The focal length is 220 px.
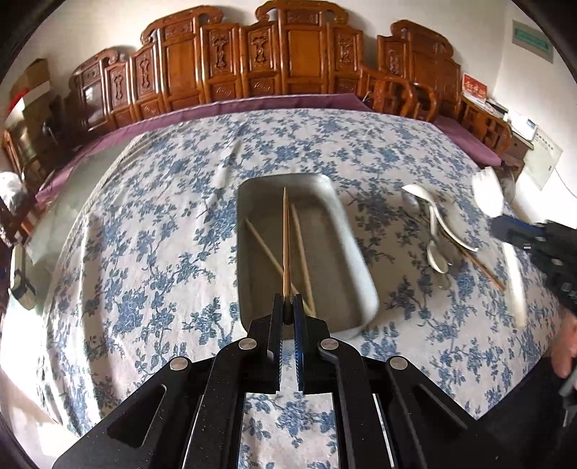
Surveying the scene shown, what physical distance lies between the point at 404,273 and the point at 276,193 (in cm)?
20.5

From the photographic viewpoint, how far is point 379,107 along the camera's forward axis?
2.833ft

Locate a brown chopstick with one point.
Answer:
(286, 238)

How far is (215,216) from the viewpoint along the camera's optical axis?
317 millimetres

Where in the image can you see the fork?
[489,197]

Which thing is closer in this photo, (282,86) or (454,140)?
(454,140)

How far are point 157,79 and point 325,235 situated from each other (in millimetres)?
1393

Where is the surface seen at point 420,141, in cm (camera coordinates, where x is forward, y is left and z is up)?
(49.9, -37.6, 29.6)

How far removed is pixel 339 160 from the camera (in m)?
0.41

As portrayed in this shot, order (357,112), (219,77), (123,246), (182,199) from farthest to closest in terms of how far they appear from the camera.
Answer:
1. (219,77)
2. (357,112)
3. (182,199)
4. (123,246)

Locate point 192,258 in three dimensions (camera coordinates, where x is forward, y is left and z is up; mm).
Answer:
(272, 126, -17)

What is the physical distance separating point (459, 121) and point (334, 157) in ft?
4.88

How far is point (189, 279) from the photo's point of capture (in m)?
0.25

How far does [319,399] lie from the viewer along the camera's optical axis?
175 mm

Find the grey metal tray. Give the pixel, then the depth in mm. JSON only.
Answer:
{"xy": [355, 253], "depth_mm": 223}

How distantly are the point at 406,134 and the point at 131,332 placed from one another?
752 mm

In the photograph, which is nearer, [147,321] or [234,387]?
[234,387]

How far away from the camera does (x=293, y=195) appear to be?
31.1 cm

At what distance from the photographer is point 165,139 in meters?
0.50

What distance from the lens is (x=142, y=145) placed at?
49.5 cm
